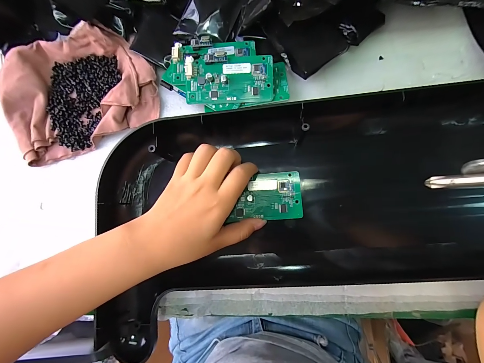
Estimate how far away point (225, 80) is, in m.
0.23
